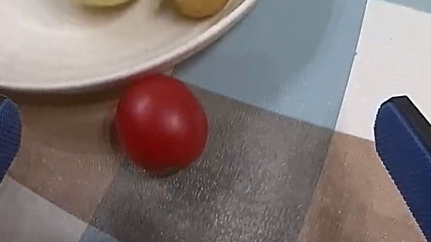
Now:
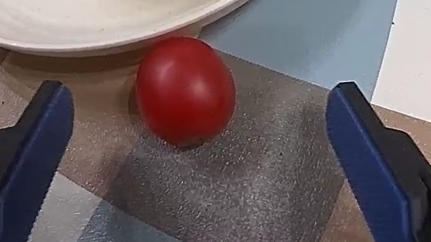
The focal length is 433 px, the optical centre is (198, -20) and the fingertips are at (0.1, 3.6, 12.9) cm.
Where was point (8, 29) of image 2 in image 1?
out of view
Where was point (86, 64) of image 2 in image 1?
[69, 100]
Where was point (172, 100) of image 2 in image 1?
[149, 132]
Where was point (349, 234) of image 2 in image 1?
out of view
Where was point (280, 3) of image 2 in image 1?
[249, 39]
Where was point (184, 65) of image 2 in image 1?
[159, 100]
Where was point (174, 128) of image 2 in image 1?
[151, 157]
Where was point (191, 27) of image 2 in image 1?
[165, 65]
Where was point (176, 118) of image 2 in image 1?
[152, 149]
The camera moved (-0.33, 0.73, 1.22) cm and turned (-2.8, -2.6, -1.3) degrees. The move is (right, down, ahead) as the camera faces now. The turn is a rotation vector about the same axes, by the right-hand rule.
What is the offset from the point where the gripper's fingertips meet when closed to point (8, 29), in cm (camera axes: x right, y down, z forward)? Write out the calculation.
In image 1: out of view, so can't triangulate
Depth: about 16.6 cm
Right of the camera: about -7.9 cm
Down from the camera: about 2.0 cm
Offset = (right, down, depth) - fingertips = (-7.9, 2.0, 16.6) - (0.1, 3.6, 12.9) = (-8.0, -1.6, 3.7) cm
Would the fingertips close on that exact spot? no
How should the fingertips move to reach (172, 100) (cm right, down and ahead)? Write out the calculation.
In image 1: (149, 132)
Lens distortion: small
Without the rotation = (149, 132) rotated by (2.8, 2.6, 1.3) degrees = (166, 107)
Parallax in y = 107 - 100 = 7 px, too small to triangulate
Depth: about 12.5 cm
Right of the camera = (x - centre x) * depth / focal length = (172 - 198) * 12.5 / 433 = -0.8 cm
Down from the camera = (y - centre y) * depth / focal length = (100 - (-20)) * 12.5 / 433 = 3.5 cm
Offset = (right, down, depth) - fingertips = (-0.8, 3.5, 12.5) - (0.1, 3.6, 12.9) = (-0.9, -0.1, -0.4) cm
Would the fingertips close on that exact spot? yes
